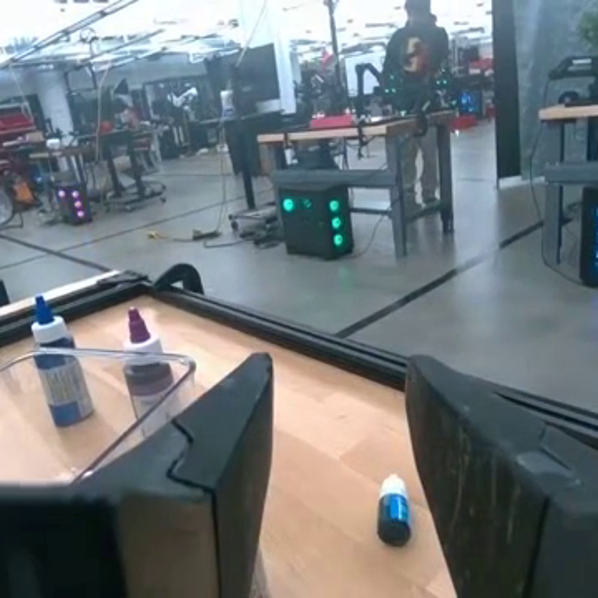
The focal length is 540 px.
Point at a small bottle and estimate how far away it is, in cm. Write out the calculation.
Location: (394, 509)
Endpoints: (394, 475), (394, 545)
Size in pixels = 545 - 475 = 70 px
True size: about 4.2 cm
Distance from the camera = focal length * true size / size in pixels = 540 * 4.2 / 70 = 32.4 cm
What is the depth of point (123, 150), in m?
5.225
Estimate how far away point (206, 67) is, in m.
4.609
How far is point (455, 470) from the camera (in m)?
0.081
